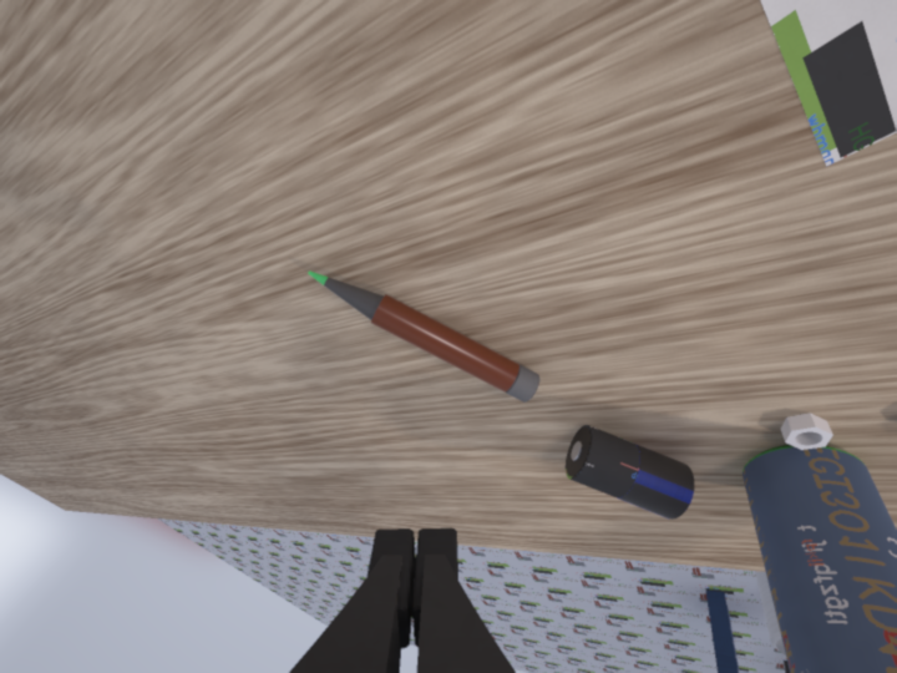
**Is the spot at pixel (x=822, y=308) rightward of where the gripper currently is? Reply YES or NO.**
YES

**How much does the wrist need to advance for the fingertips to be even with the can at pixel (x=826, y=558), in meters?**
0.037m

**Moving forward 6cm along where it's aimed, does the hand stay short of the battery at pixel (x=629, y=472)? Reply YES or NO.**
YES

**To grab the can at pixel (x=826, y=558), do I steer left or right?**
right

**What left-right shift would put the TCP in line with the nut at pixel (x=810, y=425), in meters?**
right 0.179m

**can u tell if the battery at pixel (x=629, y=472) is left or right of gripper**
right

